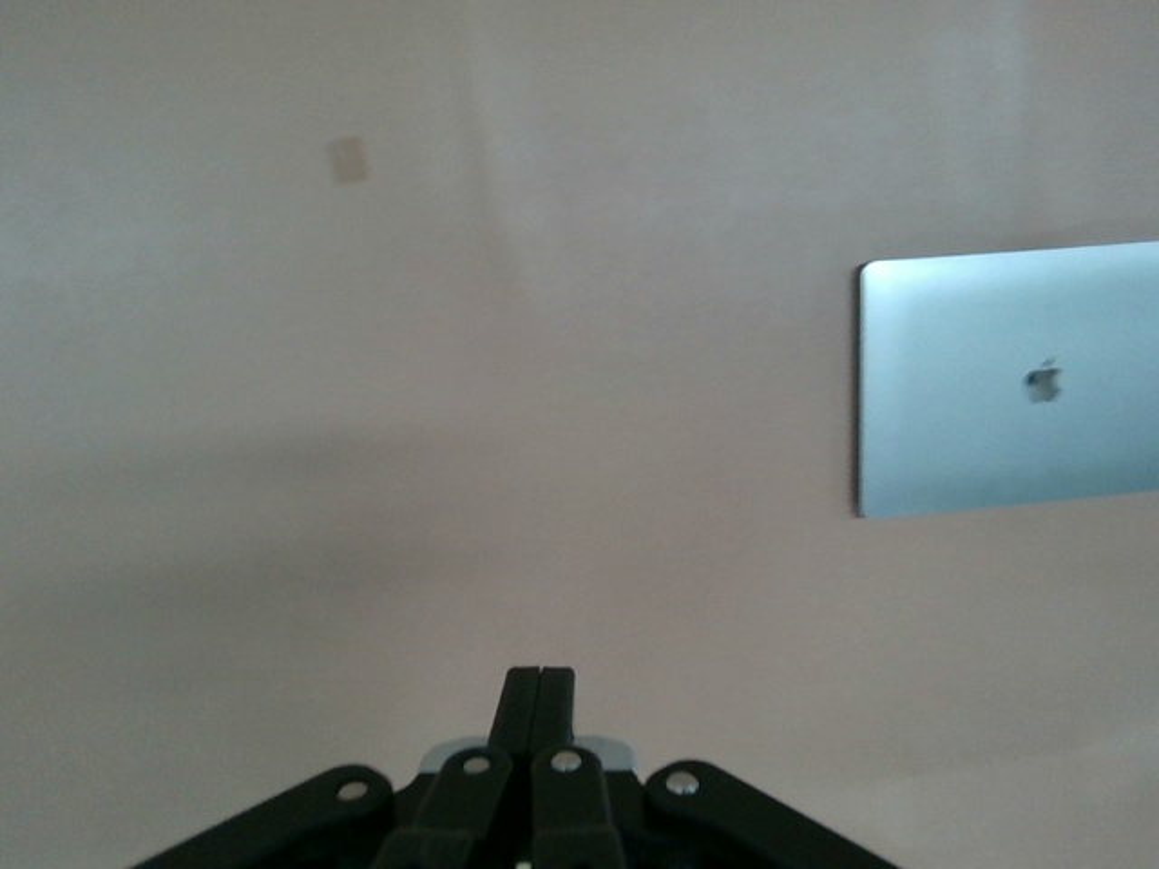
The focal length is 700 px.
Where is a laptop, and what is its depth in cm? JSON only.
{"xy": [1007, 390], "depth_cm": 57.3}
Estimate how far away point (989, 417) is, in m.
0.577
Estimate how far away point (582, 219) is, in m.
0.524
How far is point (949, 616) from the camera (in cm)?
61.8
